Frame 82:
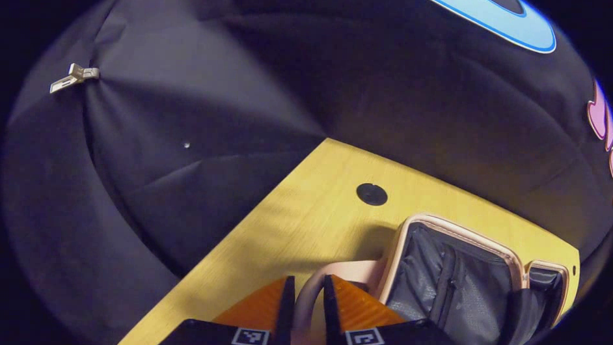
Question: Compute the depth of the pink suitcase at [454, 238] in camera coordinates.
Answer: Approximately 0.193 m

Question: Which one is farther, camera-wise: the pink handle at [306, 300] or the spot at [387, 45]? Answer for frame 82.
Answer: The spot at [387, 45]

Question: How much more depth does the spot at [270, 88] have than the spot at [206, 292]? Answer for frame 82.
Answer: Approximately 0.190 m

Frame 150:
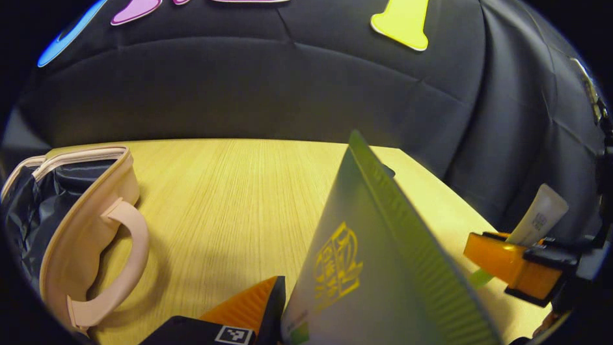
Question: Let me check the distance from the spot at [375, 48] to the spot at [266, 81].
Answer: Approximately 0.217 m

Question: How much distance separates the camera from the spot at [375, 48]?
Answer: Approximately 0.316 m

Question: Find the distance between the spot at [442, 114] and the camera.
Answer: Approximately 0.438 m

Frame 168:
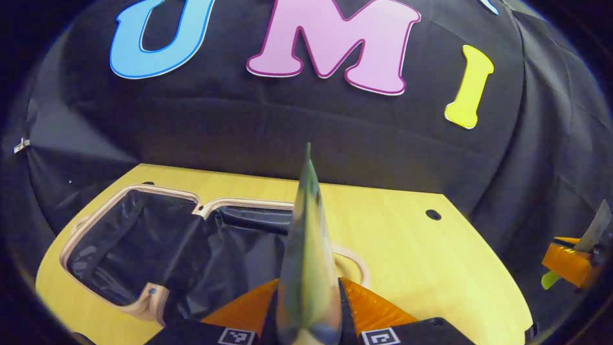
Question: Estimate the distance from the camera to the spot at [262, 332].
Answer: Approximately 0.059 m

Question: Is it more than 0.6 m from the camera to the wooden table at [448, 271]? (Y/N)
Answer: N

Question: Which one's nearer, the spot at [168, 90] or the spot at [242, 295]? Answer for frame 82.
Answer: The spot at [242, 295]

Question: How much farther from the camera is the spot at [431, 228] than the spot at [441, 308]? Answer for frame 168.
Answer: Approximately 0.235 m

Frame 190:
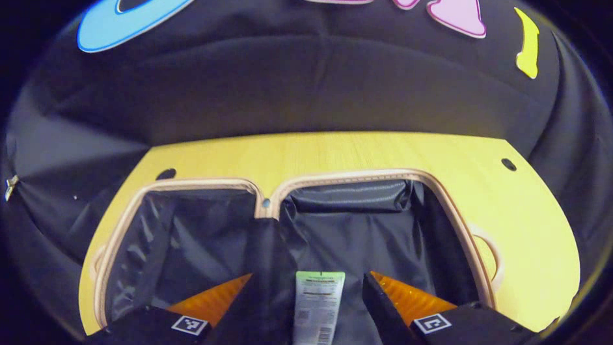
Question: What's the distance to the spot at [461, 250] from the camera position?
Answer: Approximately 0.172 m

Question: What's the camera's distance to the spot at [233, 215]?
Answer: Approximately 0.248 m

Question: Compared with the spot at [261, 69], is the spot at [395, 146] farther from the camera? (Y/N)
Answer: Y

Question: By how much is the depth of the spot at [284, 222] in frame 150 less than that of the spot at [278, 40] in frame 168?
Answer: 0.113 m

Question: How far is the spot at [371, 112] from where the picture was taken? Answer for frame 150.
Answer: Approximately 0.412 m

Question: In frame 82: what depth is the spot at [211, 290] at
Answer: Approximately 0.165 m

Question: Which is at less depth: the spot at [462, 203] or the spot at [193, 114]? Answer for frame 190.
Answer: The spot at [462, 203]

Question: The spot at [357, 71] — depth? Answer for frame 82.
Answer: Approximately 0.280 m

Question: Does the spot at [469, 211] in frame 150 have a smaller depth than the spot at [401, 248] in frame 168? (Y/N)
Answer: Y

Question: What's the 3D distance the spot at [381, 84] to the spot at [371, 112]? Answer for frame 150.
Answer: Approximately 0.074 m

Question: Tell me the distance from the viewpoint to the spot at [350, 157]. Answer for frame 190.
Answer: Approximately 0.419 m

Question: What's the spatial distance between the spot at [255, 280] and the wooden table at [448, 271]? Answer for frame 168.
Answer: Approximately 0.395 m

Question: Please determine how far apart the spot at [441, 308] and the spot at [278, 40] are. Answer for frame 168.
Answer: Approximately 0.661 m

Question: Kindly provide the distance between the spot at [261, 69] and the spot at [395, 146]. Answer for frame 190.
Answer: Approximately 0.336 m

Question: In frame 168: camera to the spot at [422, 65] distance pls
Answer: Approximately 0.378 m

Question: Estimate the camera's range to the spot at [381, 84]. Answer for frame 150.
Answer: Approximately 0.371 m

